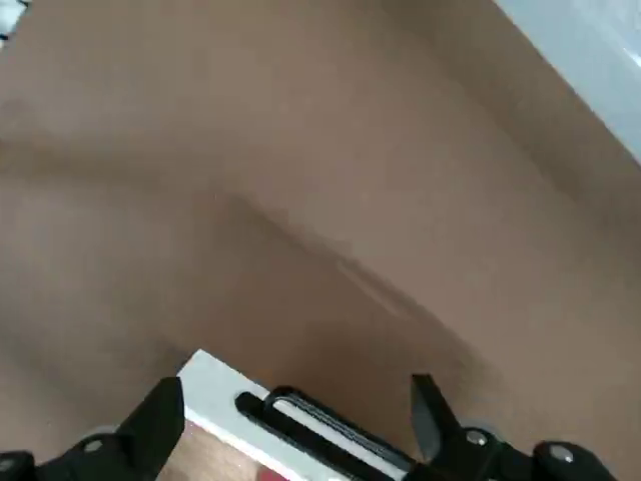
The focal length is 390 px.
> Given 20cm, is pixel (121, 131) nearer the camera than that?
(A) No (B) Yes
A
> Given 100cm, is pixel (27, 202) nearer the camera than that?
(A) Yes (B) No
A
> Given 62cm, is pixel (440, 309) nearer the camera than that?
(A) No (B) Yes
B
> Given 30cm, is pixel (212, 72) nearer the camera than that?
(A) No (B) Yes
A
> Given 34cm, is pixel (248, 260) nearer the camera than that?
(A) Yes (B) No
B
